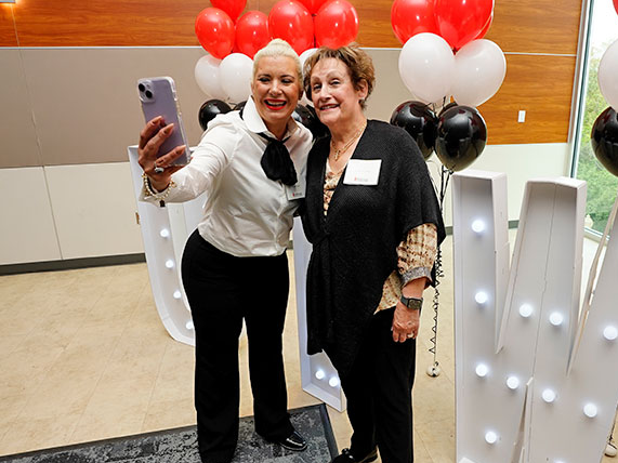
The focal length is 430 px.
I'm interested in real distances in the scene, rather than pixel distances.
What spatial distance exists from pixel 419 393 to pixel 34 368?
2.19 meters

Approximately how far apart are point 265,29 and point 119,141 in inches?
72.9

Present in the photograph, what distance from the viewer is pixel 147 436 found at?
2.05 meters

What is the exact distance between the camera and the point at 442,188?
2.38 m

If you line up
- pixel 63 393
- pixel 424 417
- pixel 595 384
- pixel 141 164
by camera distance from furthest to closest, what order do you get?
pixel 63 393
pixel 424 417
pixel 595 384
pixel 141 164

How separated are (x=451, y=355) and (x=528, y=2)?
139 inches

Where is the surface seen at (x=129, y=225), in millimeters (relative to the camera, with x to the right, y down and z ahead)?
(-1595, -61, 4076)

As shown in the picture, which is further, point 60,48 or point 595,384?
point 60,48

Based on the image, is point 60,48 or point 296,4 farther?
point 60,48

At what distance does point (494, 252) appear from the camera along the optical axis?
4.64 feet

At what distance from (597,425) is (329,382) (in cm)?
117

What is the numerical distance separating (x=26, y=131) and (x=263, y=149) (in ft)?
10.8

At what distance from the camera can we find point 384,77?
3.99 meters

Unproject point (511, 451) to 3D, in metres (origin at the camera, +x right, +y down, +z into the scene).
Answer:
(0.77, 0.84, 1.58)

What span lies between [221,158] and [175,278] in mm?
1682

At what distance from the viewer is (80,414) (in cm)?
225

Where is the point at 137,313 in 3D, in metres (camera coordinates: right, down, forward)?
(-1.20, 0.58, 3.25)

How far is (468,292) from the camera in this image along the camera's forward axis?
1.53 meters

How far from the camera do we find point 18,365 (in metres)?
2.73

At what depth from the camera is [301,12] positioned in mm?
2537

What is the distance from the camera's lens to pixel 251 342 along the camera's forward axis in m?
1.77

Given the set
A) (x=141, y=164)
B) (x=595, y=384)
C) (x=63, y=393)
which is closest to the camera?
(x=141, y=164)

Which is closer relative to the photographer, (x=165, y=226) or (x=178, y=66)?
(x=165, y=226)
